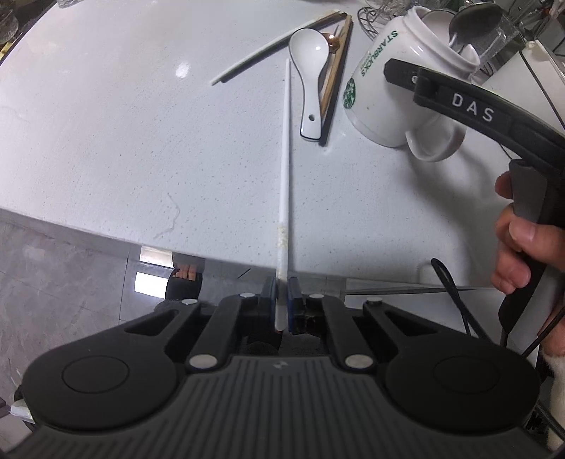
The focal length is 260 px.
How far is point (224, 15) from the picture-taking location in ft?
0.81

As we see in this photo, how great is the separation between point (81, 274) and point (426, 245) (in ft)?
3.95

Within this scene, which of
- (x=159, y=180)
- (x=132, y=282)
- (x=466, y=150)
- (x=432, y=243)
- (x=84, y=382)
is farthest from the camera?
(x=132, y=282)

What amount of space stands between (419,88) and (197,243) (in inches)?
6.57

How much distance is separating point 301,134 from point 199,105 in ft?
0.30

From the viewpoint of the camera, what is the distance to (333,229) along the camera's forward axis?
0.20 m

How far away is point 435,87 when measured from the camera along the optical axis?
0.10 metres

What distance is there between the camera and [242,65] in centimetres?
22.7

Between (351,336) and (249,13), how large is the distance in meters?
0.35

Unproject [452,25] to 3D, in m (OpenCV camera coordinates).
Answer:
(0.135, -0.156, 0.131)

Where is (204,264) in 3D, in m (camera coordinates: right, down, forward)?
(-0.056, 0.031, 0.187)

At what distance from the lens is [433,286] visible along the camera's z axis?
0.22 m

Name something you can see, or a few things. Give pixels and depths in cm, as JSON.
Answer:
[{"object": "single white chopstick", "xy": [286, 141], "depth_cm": 21.3}, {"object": "white ceramic spoon", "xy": [311, 71], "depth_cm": 23.8}]

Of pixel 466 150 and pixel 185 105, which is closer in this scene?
pixel 185 105

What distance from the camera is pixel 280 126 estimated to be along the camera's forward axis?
0.22 m

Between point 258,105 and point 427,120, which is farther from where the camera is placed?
point 258,105

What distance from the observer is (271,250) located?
0.19 meters

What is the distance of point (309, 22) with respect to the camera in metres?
0.26
